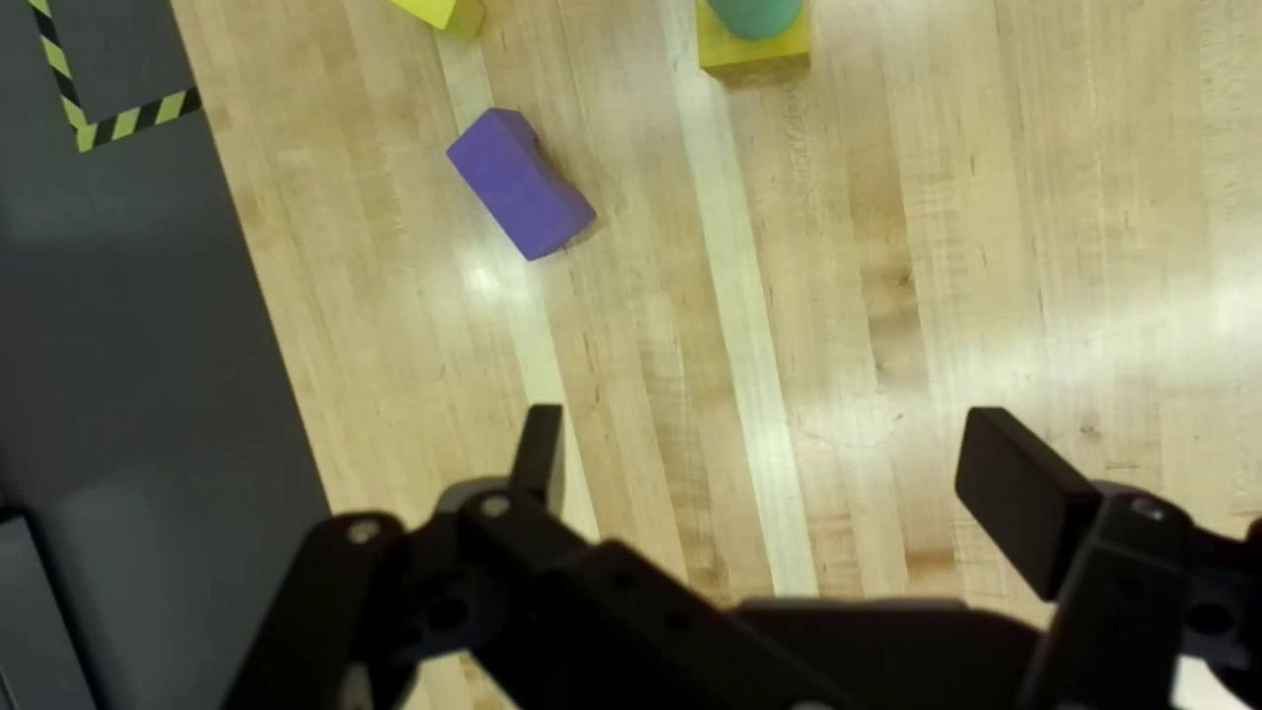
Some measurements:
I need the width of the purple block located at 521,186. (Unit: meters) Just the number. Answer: 0.042
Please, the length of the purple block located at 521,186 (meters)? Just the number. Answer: 0.080
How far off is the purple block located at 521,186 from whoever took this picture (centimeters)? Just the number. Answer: 38.6
